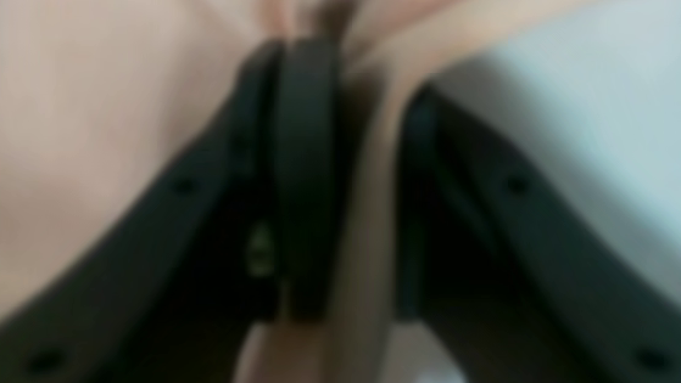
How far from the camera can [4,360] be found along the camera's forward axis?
61 mm

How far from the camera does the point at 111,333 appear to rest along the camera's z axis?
2.50 inches

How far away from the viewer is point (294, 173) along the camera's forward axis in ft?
0.30

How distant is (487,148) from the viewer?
90 millimetres

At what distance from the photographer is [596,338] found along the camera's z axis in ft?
0.20
